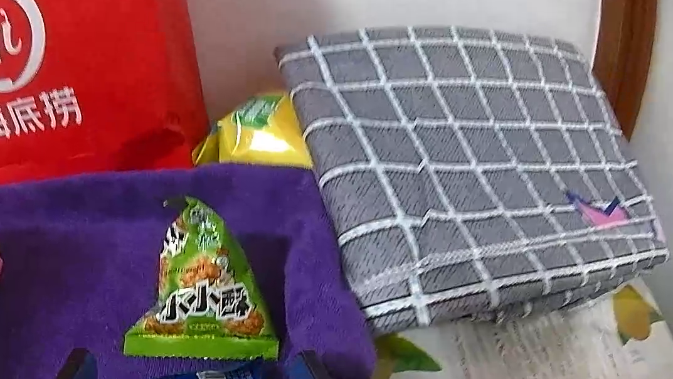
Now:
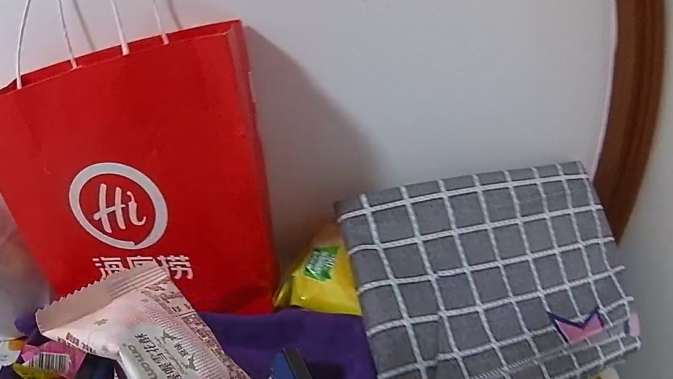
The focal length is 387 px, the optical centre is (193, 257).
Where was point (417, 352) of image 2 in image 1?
[396, 204]
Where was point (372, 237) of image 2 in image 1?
[324, 78]
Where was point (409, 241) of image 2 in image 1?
[373, 85]
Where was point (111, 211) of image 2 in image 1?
out of view
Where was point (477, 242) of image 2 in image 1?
[463, 97]
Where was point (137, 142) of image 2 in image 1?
out of view
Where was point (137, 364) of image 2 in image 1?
moved
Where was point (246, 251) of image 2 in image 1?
[147, 76]
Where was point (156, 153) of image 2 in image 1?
out of view
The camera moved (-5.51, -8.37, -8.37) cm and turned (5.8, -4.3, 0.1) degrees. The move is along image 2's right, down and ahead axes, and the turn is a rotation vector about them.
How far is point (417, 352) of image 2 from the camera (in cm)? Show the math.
In image 1: (396, 204)
Lens distortion: too large to triangulate
Depth ≈ 26.1 cm
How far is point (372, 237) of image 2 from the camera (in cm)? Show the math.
In image 1: (324, 78)
Lens distortion: too large to triangulate
Depth ≈ 32.9 cm
